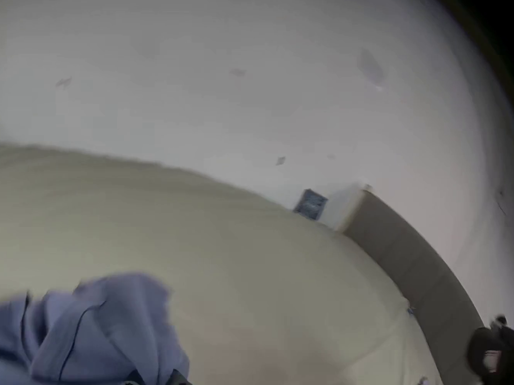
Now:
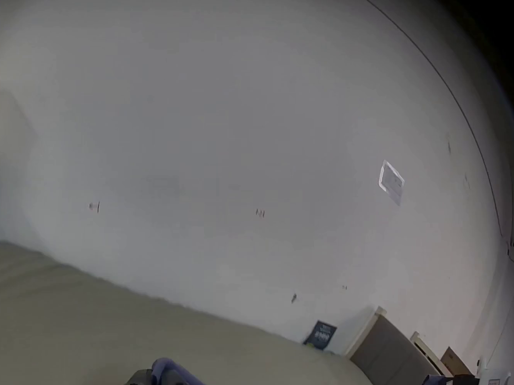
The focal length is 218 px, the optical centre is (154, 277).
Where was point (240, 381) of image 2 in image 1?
[239, 216]
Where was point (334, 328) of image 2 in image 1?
[324, 199]
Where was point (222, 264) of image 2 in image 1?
[202, 122]
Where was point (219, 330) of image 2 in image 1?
[208, 182]
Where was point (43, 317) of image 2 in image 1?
[18, 173]
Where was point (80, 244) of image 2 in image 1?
[51, 123]
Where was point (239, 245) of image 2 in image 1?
[218, 103]
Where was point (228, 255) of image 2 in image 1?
[207, 113]
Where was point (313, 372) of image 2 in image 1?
[309, 230]
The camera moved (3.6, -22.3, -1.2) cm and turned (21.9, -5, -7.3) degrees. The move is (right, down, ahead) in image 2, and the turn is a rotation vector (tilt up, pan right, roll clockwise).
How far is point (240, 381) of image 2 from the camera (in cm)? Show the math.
In image 1: (239, 216)
Lens distortion: too large to triangulate
Depth ~ 55.8 cm
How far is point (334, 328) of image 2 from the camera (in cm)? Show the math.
In image 1: (324, 199)
Lens distortion: too large to triangulate
Depth ~ 90.9 cm
